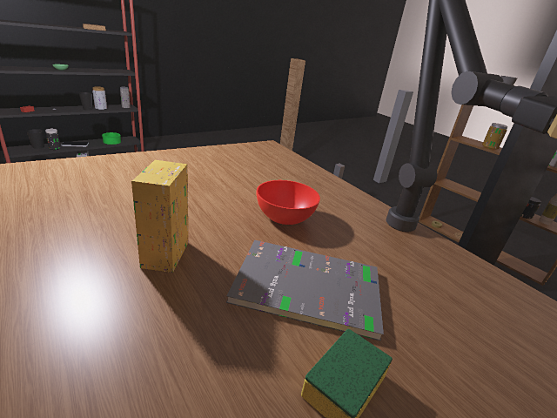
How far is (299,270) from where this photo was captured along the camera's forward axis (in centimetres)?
60.1

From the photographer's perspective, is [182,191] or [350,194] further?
[350,194]

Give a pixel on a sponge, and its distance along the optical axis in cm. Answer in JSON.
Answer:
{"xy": [345, 377], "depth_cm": 39.6}

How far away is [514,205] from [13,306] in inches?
77.65

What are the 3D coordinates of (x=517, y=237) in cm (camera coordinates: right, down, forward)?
(168.5, 20.0, 233.9)

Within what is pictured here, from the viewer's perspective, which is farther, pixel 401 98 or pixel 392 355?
pixel 401 98

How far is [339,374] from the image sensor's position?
0.399 metres

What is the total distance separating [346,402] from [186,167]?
16.73 inches

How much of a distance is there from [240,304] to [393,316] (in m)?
0.253

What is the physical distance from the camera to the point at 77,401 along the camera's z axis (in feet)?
1.225

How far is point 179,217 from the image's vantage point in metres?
0.573

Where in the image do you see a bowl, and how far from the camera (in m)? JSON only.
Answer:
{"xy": [287, 198], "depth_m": 0.831}

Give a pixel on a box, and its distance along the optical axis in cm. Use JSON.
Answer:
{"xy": [161, 214], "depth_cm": 52.1}

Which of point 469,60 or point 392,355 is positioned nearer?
point 392,355

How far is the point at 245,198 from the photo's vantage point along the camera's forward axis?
2.793 ft

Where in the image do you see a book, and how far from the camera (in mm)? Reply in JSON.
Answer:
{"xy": [310, 289], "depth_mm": 559}

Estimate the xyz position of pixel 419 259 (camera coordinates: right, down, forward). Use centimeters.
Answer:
(30.2, 10.7, 70.7)

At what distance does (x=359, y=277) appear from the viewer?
604mm

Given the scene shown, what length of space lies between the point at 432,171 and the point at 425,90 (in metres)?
0.176

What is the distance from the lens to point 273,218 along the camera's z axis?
729 millimetres

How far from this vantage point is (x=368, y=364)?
41.5 cm
